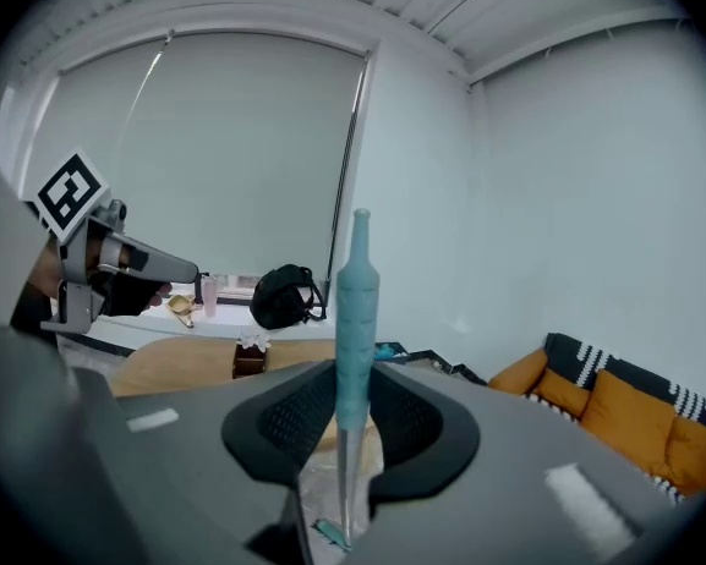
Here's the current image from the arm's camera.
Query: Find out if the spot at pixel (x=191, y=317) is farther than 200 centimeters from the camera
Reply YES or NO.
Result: NO
